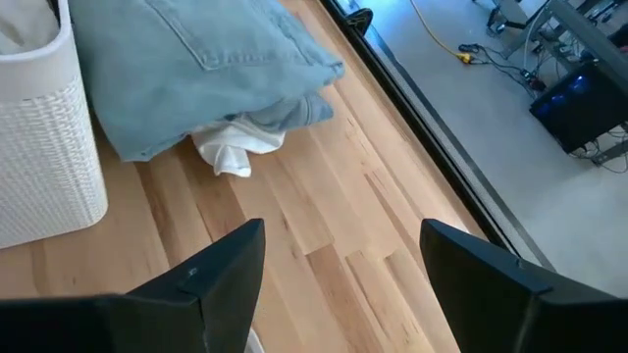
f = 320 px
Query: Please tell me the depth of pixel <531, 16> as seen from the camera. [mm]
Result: About 2979 mm
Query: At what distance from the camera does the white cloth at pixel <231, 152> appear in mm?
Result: About 336 mm
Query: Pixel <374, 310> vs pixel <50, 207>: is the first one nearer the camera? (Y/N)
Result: N
